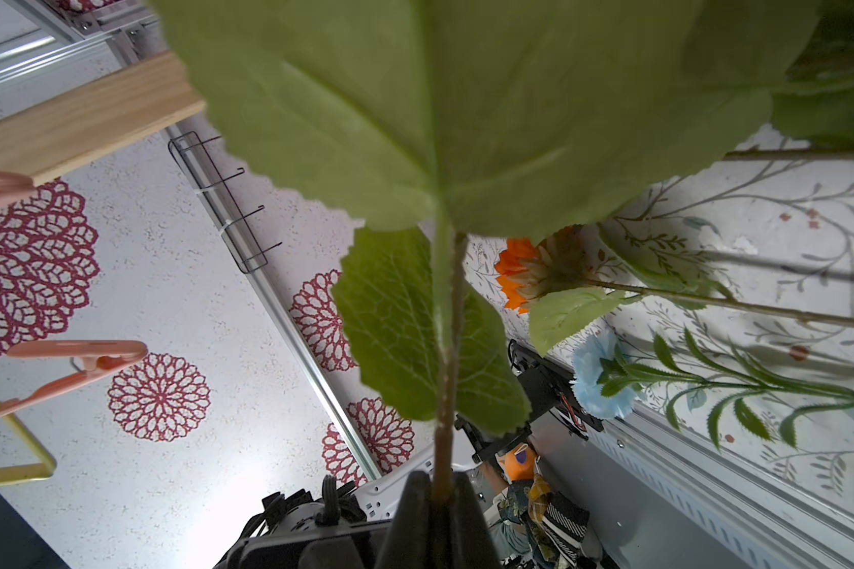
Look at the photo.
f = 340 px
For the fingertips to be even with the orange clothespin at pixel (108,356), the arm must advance 104 millimeters.
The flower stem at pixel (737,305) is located 205 millimeters from the end effector's fingertips.
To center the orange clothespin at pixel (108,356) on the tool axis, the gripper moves 199 millimeters to the left and 33 millimeters down.
